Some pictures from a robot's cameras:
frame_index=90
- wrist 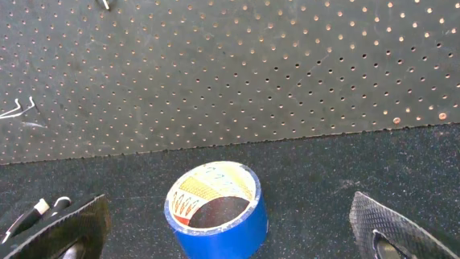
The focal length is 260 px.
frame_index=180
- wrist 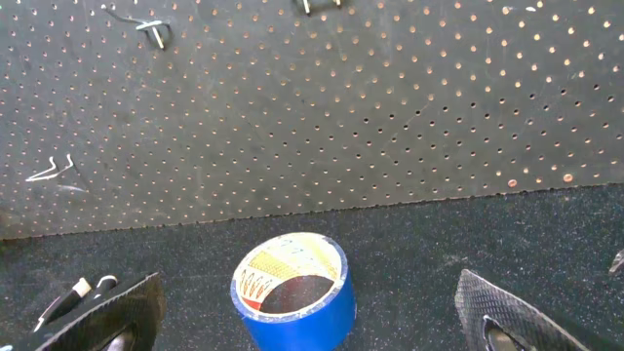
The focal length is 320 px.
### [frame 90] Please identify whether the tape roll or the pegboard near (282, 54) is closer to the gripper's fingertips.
the tape roll

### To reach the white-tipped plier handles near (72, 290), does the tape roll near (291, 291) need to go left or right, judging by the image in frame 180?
left

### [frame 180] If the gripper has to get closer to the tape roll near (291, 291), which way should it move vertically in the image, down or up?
down

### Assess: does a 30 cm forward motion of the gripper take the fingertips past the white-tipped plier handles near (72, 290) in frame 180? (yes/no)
yes

